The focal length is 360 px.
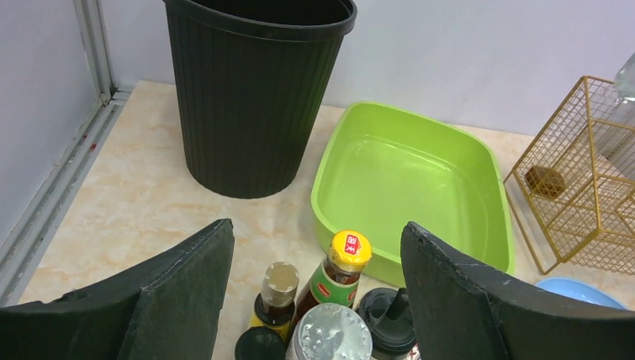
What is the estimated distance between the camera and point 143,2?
2.061 feet

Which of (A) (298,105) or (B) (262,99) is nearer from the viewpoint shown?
(B) (262,99)

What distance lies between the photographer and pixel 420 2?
26.60 inches

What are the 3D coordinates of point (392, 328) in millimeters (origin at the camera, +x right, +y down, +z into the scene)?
(66, 132, 321)

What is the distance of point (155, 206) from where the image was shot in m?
0.502

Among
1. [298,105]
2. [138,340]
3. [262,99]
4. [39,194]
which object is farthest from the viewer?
[39,194]

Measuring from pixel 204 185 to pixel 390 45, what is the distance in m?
0.457

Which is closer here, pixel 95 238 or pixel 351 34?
pixel 95 238

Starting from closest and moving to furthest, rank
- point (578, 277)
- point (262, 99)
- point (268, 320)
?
point (268, 320)
point (262, 99)
point (578, 277)

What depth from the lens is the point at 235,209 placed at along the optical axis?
53.0 cm

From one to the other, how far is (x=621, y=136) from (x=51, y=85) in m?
1.177

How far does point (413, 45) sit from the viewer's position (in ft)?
2.394

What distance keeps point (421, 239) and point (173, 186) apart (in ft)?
1.585

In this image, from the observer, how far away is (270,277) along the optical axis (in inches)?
11.31

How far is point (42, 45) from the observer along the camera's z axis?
1.667 ft

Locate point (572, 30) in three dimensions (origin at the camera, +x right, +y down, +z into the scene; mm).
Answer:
(517, -303, 737)

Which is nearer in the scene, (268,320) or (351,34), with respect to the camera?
(268,320)

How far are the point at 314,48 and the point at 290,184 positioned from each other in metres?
0.253

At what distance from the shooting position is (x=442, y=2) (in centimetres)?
67.9

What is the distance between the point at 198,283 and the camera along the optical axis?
10.6 cm

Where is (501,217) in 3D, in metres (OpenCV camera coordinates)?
(0.269, 0.055, 0.530)

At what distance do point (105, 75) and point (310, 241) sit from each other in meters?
0.521

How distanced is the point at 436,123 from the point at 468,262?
62.5cm
